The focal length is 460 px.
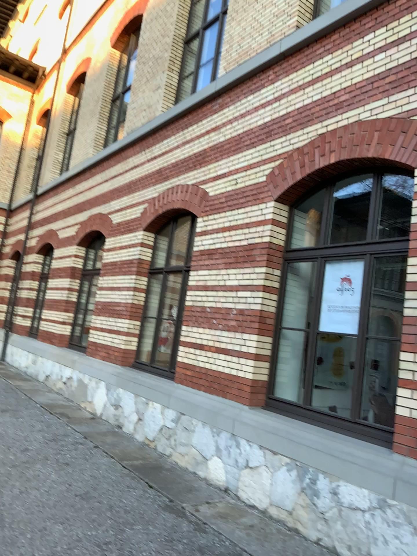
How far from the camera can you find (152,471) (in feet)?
16.4

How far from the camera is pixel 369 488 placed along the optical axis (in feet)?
11.7

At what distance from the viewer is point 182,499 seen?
4.32 metres

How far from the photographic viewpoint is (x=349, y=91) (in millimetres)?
4621

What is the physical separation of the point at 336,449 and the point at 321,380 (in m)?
0.92

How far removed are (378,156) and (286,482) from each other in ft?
10.2

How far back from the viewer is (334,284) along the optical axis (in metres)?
4.73

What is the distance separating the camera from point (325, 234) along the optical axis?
493 cm

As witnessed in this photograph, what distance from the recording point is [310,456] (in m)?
4.05

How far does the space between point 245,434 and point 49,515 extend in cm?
198

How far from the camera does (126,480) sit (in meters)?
4.69

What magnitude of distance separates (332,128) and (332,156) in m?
0.31

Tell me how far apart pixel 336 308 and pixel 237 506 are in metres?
2.12

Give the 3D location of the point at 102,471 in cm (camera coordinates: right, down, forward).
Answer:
(-111, 210, 484)

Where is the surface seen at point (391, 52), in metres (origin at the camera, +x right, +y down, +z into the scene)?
(1.70, -2.04, 4.27)

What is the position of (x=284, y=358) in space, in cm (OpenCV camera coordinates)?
(83, 93, 496)

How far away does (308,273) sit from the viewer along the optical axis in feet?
16.0
